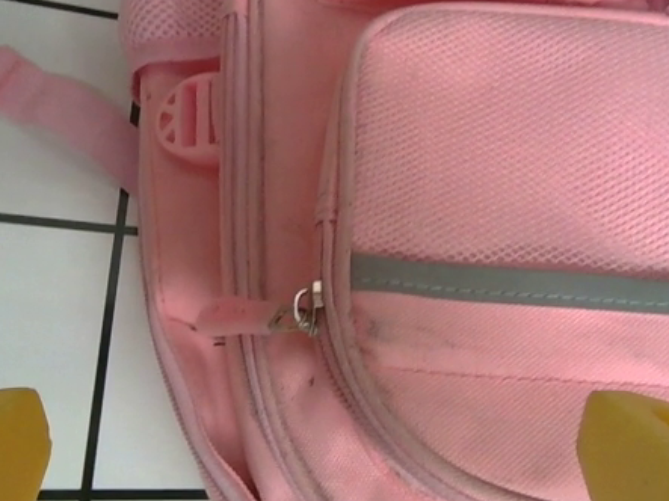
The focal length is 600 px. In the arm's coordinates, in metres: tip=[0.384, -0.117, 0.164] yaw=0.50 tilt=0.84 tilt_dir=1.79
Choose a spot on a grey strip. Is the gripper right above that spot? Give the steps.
Grey strip: at (567, 288)
Where the gripper would land: (211, 414)
Error right in the image ≈ 0.078 m
Error up in the image ≈ 0.032 m
Image right, in the arm's axes = (cos(yaw), sin(yaw)) = (cos(0.50), sin(0.50)) = (0.878, 0.479)
Image up, in the arm's axes = (-sin(yaw), cos(yaw)) = (-0.479, 0.878)
Move = error right × image right + error up × image up = 0.078 × (0.878, 0.479) + 0.032 × (-0.479, 0.878) = (0.053, 0.065) m
Goal = tip + move = (0.384, -0.117) + (0.053, 0.065) = (0.437, -0.052) m
Length of the move = √(0.053² + 0.065²) = 0.084 m
Lined up (within 0.02 m)? 0.084 ≥ 0.02, so no
